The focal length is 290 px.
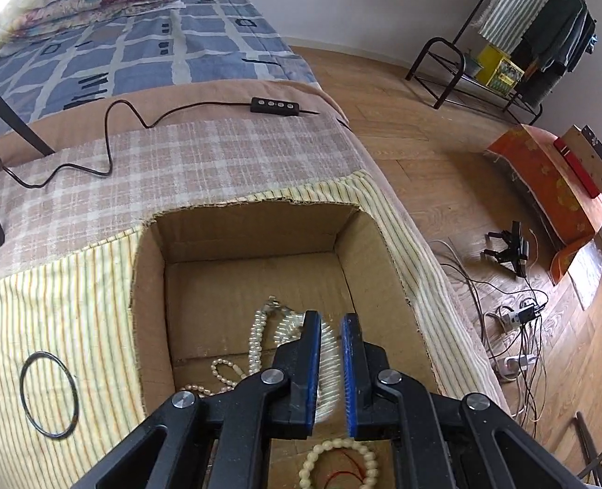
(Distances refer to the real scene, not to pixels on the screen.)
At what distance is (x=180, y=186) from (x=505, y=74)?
6.904 feet

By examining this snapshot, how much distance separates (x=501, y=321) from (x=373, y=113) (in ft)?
3.14

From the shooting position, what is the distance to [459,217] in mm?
902

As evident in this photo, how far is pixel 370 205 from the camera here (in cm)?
31.0

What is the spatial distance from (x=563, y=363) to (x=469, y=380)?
3.373ft

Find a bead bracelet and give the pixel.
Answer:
(339, 471)

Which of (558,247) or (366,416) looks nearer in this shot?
(366,416)

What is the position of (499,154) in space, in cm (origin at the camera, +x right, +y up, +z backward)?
(100.7, 47.2, -116.7)

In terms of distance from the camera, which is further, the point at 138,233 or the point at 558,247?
the point at 558,247

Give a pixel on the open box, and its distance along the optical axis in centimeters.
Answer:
(378, 252), 21.3 centimeters

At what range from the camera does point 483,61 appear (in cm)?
131.4

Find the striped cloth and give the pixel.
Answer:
(73, 308)

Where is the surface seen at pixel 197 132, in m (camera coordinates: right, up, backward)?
(-0.128, 0.133, -0.313)

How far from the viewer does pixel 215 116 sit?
1.110 ft

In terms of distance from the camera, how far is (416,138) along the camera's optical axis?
110.7cm

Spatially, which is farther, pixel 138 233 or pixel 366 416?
pixel 138 233

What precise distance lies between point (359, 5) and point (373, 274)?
1683 mm

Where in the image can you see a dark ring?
[50,392]

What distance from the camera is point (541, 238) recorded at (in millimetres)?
1057

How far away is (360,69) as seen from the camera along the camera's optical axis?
1.38 meters

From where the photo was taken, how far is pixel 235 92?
14.85 inches
